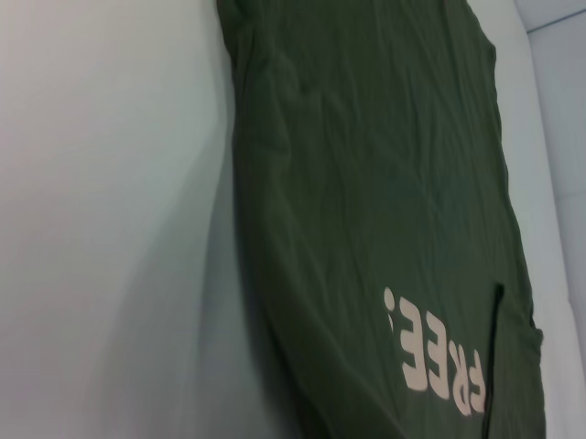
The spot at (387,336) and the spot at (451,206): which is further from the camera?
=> the spot at (451,206)
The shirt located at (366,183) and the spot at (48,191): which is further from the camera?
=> the shirt located at (366,183)
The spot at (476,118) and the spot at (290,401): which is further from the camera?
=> the spot at (476,118)
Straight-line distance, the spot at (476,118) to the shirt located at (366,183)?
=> 34 cm
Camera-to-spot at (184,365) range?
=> 19 cm
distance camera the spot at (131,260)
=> 18 cm
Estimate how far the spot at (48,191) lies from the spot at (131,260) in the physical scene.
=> 3 cm
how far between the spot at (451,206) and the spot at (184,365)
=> 34 cm
